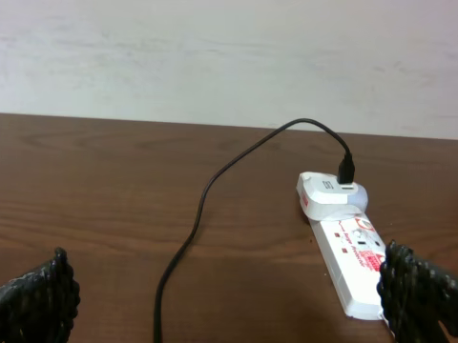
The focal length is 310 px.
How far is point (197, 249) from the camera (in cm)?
32.7
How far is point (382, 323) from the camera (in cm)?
26.1
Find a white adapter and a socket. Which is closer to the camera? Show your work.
White adapter: pixel (331, 193), depth ≈ 33.2 cm
Socket: pixel (353, 252), depth ≈ 29.9 cm
Comparison: 29.9 < 33.2
Answer: socket
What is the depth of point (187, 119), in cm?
61.8
